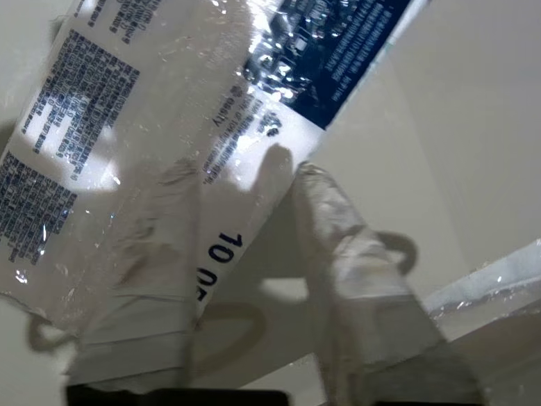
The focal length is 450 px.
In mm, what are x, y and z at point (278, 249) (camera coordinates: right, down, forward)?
(4, 22, 211)

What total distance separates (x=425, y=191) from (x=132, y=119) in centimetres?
13.5

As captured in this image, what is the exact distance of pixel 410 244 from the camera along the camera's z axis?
221mm

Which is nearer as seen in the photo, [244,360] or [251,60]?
[251,60]

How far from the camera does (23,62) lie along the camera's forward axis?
16.0 centimetres

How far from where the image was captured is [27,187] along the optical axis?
15.3 centimetres

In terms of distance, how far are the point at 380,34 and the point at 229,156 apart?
0.060 metres

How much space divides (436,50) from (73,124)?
0.478 ft

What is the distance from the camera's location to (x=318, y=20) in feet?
0.468

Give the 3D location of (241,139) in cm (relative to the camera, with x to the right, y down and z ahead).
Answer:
(-1.0, -2.1, 15.0)

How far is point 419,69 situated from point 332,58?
2.47 inches

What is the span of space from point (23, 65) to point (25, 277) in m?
0.082

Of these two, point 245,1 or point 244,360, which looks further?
point 244,360

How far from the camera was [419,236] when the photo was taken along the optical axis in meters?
0.220

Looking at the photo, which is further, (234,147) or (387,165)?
(387,165)

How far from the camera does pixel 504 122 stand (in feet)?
0.678

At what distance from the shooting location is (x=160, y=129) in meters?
0.149

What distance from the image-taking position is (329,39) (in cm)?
14.4

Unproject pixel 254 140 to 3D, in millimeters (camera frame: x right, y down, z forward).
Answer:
(-6, -21, 150)

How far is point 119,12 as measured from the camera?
0.464 ft

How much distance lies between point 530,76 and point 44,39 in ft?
0.651
